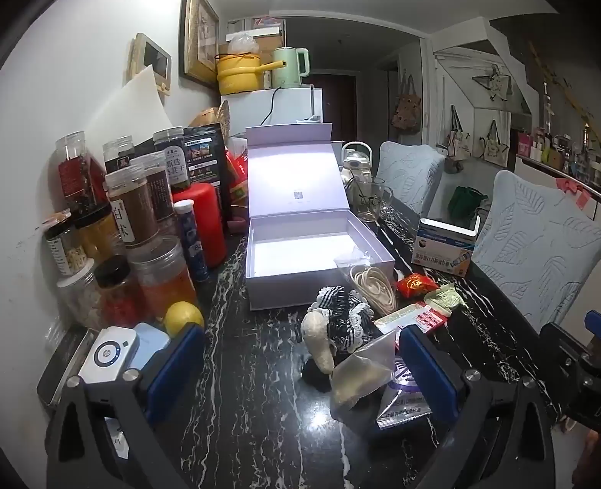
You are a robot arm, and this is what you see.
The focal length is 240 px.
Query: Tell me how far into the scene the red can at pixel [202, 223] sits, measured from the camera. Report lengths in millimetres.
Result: 390 mm
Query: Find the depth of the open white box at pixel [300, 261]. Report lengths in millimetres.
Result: 443 mm
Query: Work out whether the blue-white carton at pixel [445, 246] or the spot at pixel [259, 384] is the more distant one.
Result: the blue-white carton at pixel [445, 246]
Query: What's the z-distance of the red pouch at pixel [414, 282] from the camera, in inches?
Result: 12.9 in
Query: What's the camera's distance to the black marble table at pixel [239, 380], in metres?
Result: 0.229 m
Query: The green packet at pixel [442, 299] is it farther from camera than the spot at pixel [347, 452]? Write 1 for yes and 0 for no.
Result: 1
